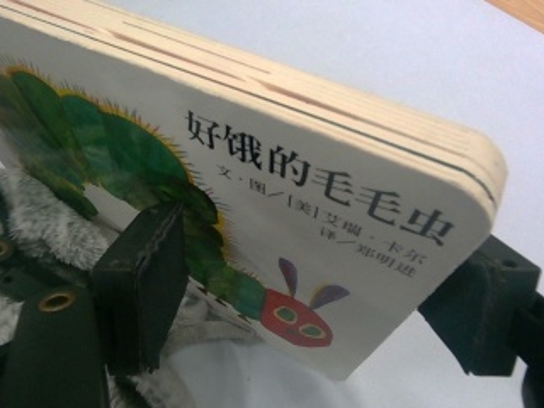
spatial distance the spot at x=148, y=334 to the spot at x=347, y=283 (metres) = 0.040
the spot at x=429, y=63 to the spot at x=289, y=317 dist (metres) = 0.231
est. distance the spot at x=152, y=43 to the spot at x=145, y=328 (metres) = 0.051
